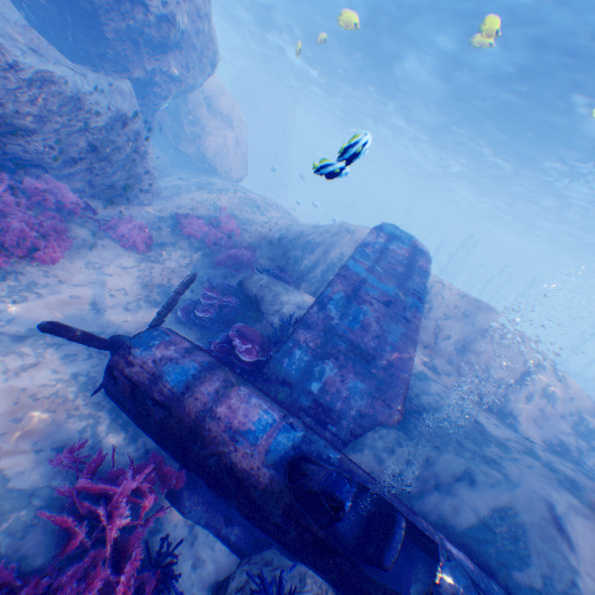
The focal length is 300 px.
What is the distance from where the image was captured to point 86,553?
11.2 ft

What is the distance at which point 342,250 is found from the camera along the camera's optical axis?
10664 millimetres

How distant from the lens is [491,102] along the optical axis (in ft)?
57.2

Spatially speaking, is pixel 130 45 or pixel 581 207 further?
pixel 581 207

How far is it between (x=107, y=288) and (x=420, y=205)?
8068 centimetres

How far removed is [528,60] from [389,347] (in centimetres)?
1561

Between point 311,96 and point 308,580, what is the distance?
42601 mm

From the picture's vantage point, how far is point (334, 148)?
63.5m

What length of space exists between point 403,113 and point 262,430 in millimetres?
29924

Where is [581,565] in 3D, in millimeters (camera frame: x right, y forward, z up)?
(3291, 3447, -3108)

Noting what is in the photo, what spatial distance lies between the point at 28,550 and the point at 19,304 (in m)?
4.17

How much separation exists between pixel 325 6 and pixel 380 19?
3.83 metres

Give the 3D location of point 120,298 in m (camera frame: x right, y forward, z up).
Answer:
(-4.25, 7.13, -0.03)

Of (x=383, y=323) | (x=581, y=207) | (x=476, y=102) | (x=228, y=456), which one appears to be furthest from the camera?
(x=581, y=207)

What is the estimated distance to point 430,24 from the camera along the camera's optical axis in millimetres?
14125

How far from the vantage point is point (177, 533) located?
13.0 ft

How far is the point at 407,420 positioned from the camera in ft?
18.1

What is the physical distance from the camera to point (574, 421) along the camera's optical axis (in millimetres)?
7184

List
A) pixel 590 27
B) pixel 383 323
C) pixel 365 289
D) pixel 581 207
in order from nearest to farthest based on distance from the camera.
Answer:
1. pixel 383 323
2. pixel 365 289
3. pixel 590 27
4. pixel 581 207

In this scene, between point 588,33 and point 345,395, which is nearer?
point 345,395

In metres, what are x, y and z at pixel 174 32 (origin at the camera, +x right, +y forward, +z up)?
(-3.85, 9.30, 8.30)

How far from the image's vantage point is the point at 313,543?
337 centimetres
